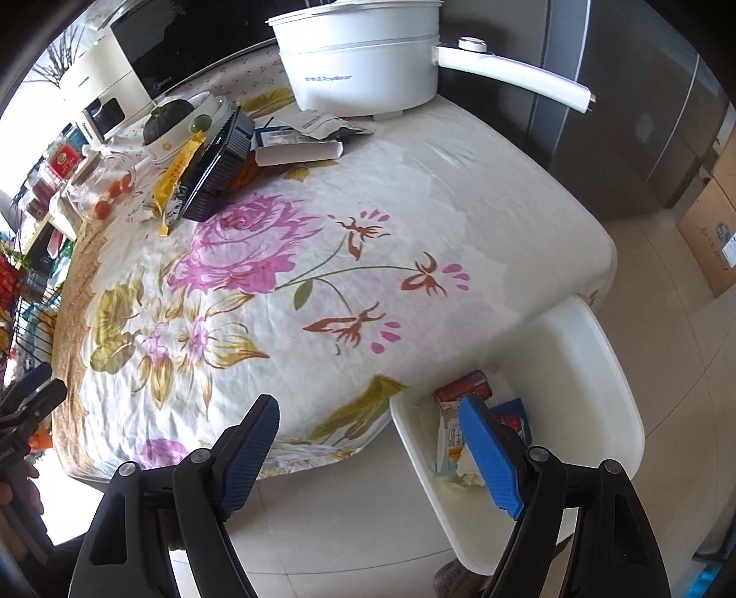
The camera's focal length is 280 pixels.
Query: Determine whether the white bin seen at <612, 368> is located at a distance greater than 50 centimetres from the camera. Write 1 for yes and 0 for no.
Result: 0
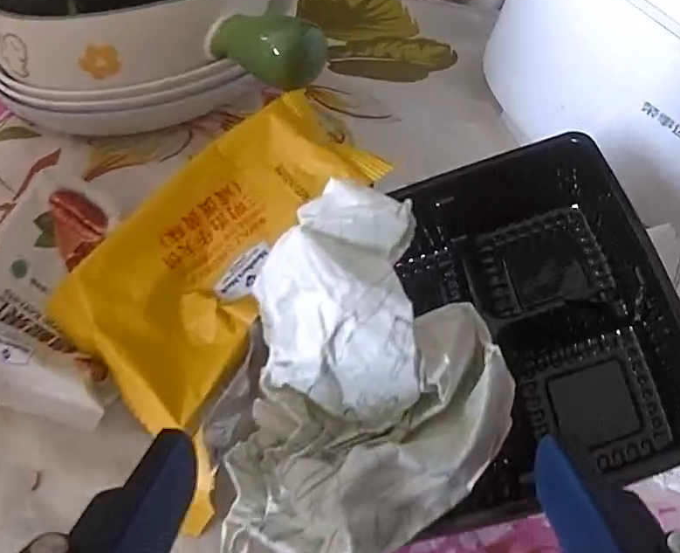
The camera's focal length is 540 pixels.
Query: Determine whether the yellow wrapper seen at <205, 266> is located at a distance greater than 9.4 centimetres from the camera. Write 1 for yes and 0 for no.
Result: 1
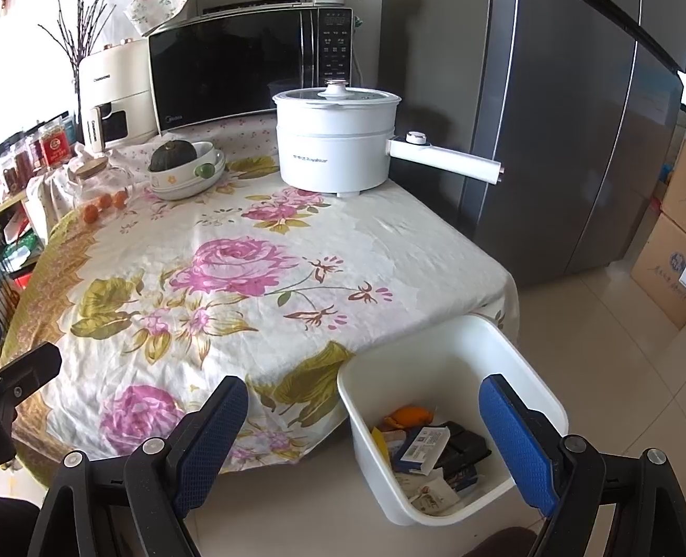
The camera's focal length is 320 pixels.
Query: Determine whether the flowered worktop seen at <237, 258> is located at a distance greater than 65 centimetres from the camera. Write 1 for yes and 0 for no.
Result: 0
